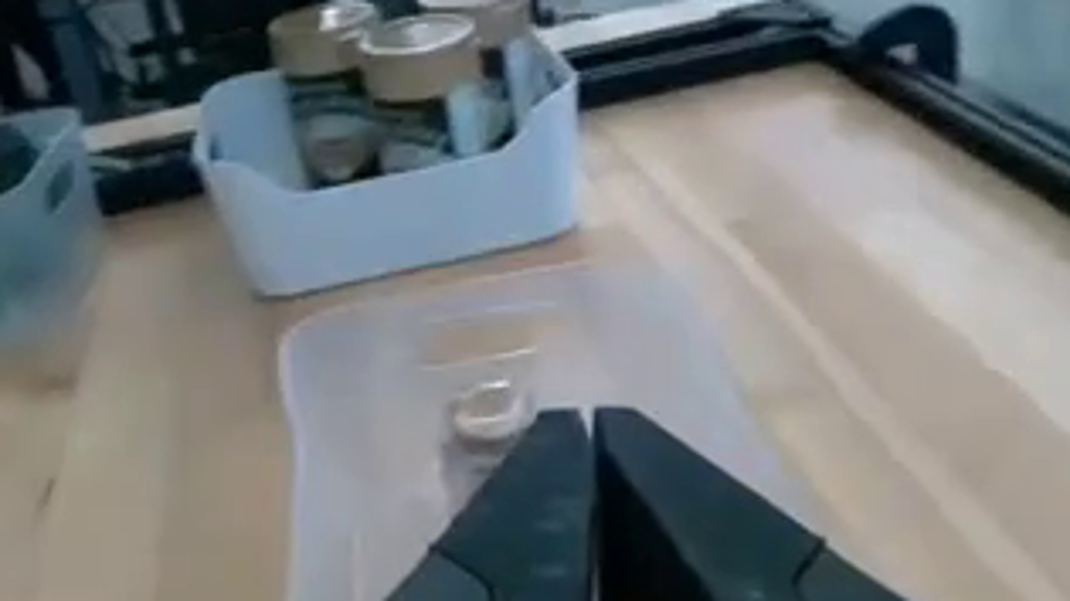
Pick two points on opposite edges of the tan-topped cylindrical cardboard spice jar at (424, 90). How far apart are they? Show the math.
True size ≈ 6.1 cm
Edges: (372, 101), (485, 78)
Size in pixels = √((485 − 372)² + (101 − 78)²) = 115 px
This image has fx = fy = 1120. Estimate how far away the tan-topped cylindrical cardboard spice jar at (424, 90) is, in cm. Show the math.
Distance = focal length × true size / size in pixels = 1120 × 6.1 / 115 = 59.4 cm
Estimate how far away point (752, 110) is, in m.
0.705
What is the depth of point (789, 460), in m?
0.407
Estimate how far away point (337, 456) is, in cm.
45.3
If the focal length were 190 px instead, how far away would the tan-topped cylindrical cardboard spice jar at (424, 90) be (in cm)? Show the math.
Distance = focal length × true size / size in pixels = 190 × 6.1 / 115 = 10.1 cm
